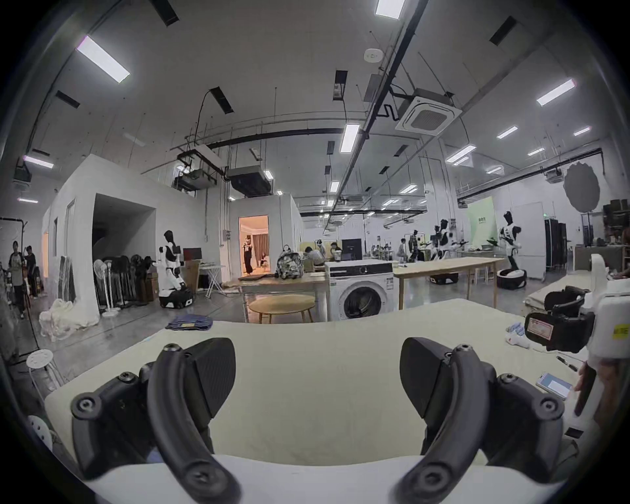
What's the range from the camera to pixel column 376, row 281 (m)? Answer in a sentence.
Pixel column 376, row 281 sits about 1.58 m away.
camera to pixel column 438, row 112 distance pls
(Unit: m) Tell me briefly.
2.18 m from the camera.
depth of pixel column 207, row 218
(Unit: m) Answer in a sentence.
The depth is 5.71 m.
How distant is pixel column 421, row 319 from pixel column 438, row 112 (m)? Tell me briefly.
About 3.48 m apart.
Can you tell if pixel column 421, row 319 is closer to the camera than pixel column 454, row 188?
Yes
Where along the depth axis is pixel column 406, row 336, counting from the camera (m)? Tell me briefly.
Around 0.75 m.
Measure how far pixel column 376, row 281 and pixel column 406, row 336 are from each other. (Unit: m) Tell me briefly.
Roughly 0.85 m.
